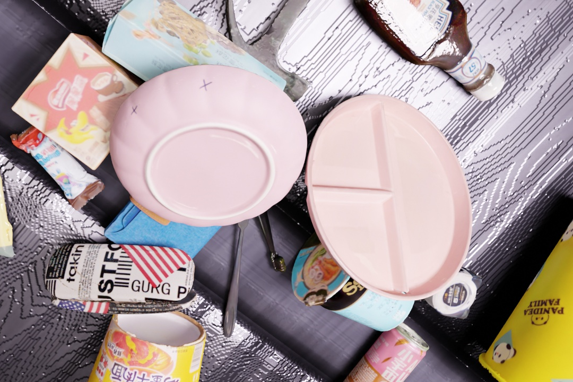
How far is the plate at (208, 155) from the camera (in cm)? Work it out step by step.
Edge pixels: (110, 145), (306, 145)
Real size ≈ 18.8 cm
Size in pixels = 306 − 110 = 196 px
Focal length ≈ 490 px
Depth = focal length × real size ÷ size in pixels = 490 × 18.8 ÷ 196 = 47.0 cm
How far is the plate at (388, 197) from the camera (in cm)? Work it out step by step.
Edge pixels: (388, 96), (388, 297)
Real size ≈ 22.2 cm
Size in pixels = 297 − 96 = 201 px
Depth = focal length × real size ÷ size in pixels = 490 × 22.2 ÷ 201 = 54.1 cm
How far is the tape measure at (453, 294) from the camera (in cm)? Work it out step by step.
Edge pixels: (438, 312), (480, 277)
Real size ≈ 7.3 cm
Size in pixels = √((480 − 438)² + (312 − 277)²) = 55 px
Depth = focal length × real size ÷ size in pixels = 490 × 7.3 ÷ 55 = 65.0 cm
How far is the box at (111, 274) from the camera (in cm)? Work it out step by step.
Edge pixels: (45, 278), (193, 278)
Real size ≈ 16.8 cm
Size in pixels = 193 − 45 = 148 px
Depth = focal length × real size ÷ size in pixels = 490 × 16.8 ÷ 148 = 55.6 cm
